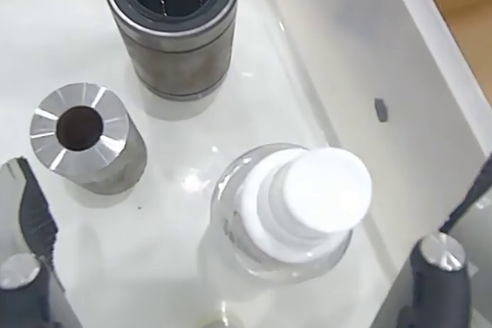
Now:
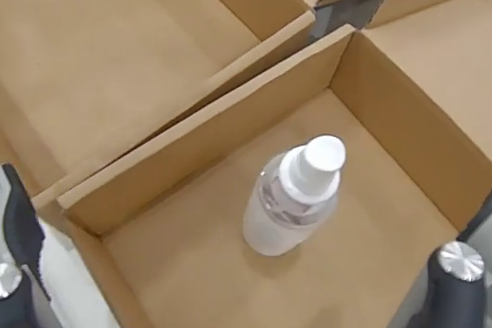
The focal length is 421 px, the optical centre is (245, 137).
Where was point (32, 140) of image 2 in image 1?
out of view
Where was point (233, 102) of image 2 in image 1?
out of view
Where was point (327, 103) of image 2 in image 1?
out of view
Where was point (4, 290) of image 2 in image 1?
on the gripper
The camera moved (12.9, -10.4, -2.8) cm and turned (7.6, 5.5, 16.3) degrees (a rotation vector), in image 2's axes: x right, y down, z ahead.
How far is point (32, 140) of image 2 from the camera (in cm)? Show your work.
Same point in image 1: out of view, so can't triangulate
Estimated depth ≈ 29.4 cm
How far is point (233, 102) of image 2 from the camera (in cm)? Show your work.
Same point in image 1: out of view, so can't triangulate
Estimated depth ≈ 24.4 cm
